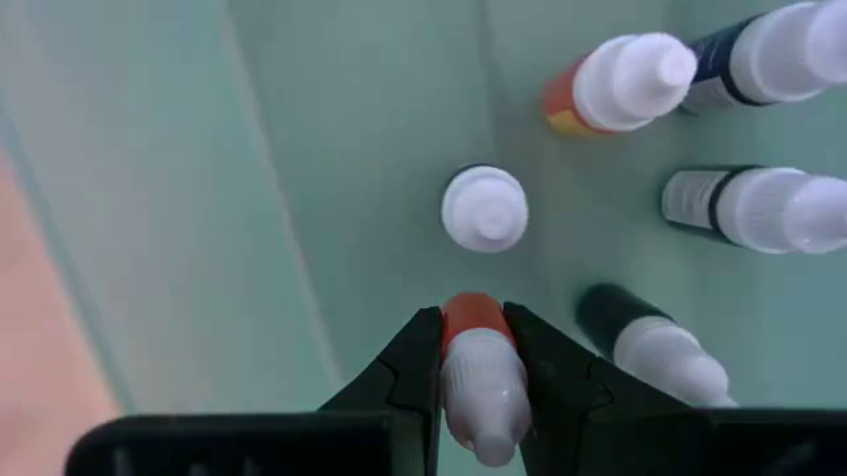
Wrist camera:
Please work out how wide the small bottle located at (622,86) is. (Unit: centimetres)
Something like 1.7 cm.
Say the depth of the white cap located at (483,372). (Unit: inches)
Roughly 2.8 in.
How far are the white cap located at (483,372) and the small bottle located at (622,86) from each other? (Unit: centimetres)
That's roughly 5.5 cm.
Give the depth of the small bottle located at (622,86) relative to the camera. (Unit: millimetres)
I'd say 75 mm.
